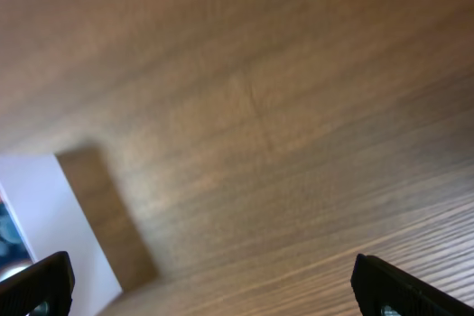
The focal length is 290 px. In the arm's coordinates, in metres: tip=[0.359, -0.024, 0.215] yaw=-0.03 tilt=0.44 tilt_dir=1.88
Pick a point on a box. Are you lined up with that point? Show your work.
Box: pixel (7, 192)
Where the gripper would land: (253, 188)
Offset right in the picture: about -0.228 m
Offset up in the picture: about 0.000 m
Picture right, in the arm's axes = (cos(yaw), sin(yaw)) = (cos(-0.03), sin(-0.03)) = (1.000, -0.030)
Picture up, in the arm's axes = (-sin(yaw), cos(yaw)) = (0.030, 1.000)
Move = offset right * picture right + offset up * picture up = -0.228 * (1.000, -0.030) + 0.000 * (0.030, 1.000) = (-0.228, 0.007) m
Goal = tip + move = (0.359, -0.024) + (-0.228, 0.007) = (0.131, -0.017) m
Length of the move = sqrt((-0.228)^2 + 0.007^2) = 0.228 m
Lined up (within 0.02 m)? 0.228 >= 0.02, so no
